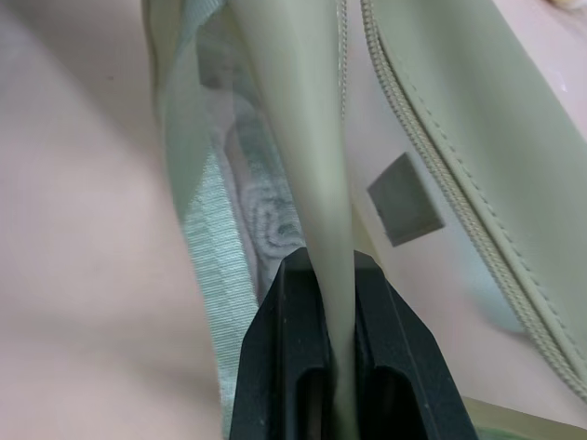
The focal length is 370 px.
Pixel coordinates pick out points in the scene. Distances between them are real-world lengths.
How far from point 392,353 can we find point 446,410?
11 millimetres

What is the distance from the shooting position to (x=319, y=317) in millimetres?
64

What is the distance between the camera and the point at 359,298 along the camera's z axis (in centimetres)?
6.7

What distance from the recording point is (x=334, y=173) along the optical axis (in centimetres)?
6.4

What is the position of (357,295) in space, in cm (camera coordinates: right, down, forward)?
(1.2, 1.4, 6.8)

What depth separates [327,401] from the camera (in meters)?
0.061

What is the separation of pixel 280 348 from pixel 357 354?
0.53 inches

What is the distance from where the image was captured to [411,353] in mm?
61

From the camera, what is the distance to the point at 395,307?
67 mm

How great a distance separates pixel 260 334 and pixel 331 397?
0.053ft

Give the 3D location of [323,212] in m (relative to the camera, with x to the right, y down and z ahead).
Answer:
(0.005, -0.001, 0.065)

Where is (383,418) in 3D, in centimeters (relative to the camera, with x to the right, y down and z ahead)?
(1.5, 3.3, 6.1)

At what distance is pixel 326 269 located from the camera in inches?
2.66

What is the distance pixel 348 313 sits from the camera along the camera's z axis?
66 millimetres

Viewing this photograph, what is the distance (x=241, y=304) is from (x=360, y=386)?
0.044 m

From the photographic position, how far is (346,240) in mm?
68
